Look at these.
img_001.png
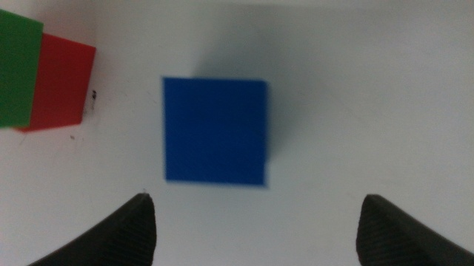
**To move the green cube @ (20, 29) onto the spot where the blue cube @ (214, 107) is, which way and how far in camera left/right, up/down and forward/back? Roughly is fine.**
right: 8cm, then down: 3cm, then forward: 2cm

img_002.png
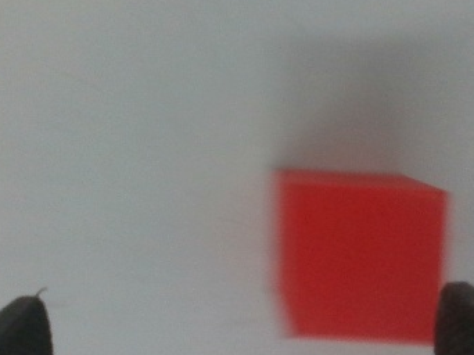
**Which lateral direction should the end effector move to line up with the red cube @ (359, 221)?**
right

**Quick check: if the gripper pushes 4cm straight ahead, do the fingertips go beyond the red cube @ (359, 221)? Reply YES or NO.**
NO

